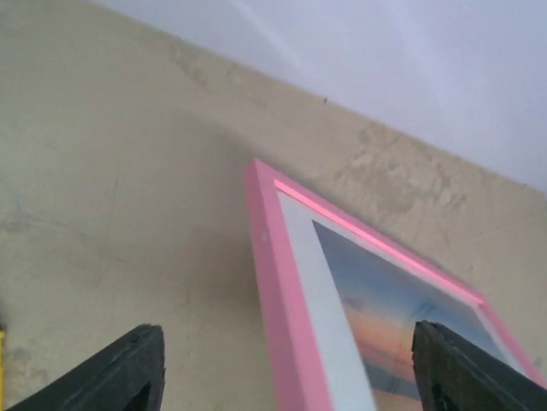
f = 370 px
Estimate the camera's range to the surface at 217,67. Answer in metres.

0.493 m.

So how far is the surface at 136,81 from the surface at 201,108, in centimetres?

7.9 cm.

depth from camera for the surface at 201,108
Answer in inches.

18.1 in.

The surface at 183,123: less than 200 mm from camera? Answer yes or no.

No.

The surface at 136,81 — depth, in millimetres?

432 mm.

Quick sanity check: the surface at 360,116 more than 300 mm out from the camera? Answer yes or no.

Yes.

